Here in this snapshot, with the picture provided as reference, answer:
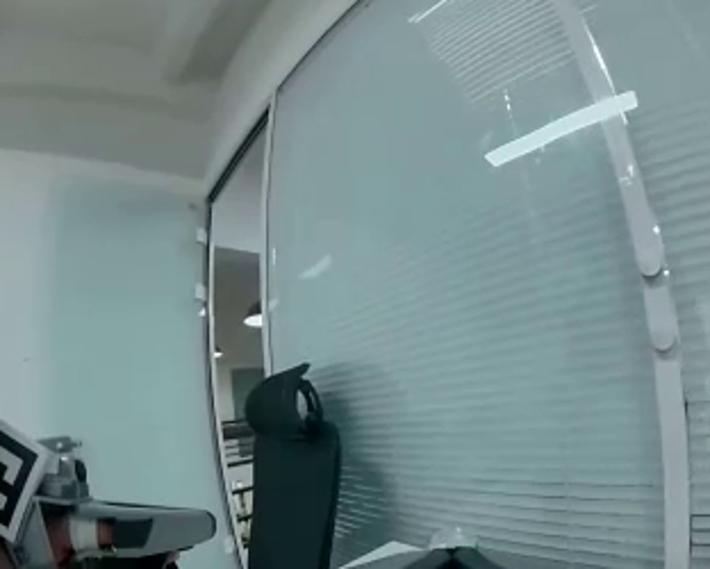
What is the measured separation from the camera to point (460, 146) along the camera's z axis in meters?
0.657

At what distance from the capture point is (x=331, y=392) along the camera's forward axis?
887 mm

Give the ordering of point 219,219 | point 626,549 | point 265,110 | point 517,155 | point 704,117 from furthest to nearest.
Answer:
point 219,219, point 265,110, point 517,155, point 704,117, point 626,549

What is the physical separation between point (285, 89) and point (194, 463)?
72.50 inches

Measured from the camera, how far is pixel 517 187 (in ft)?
1.768

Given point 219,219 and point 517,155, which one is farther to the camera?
point 219,219

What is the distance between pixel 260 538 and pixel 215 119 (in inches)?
104.73

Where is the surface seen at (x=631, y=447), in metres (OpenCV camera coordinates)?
(0.357, 0.199, 0.314)

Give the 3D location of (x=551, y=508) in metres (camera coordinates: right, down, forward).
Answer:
(0.287, 0.334, 0.382)

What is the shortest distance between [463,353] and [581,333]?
0.216 meters

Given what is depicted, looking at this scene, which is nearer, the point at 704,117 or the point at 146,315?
the point at 704,117

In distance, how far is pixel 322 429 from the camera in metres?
0.694

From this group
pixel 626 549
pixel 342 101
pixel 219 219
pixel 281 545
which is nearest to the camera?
pixel 626 549

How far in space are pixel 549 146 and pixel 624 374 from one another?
0.381 m

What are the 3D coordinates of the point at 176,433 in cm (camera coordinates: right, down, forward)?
(-100.6, 73.4, 174.4)

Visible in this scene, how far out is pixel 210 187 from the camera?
2.180 m

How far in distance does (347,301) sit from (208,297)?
1484mm

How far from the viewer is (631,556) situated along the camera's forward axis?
265 mm

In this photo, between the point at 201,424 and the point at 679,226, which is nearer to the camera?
the point at 679,226

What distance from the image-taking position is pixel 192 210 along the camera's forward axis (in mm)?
2203

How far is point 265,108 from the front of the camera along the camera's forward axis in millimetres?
1638

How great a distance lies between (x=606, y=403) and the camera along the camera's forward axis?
0.357 meters

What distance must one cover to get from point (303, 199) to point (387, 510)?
924mm
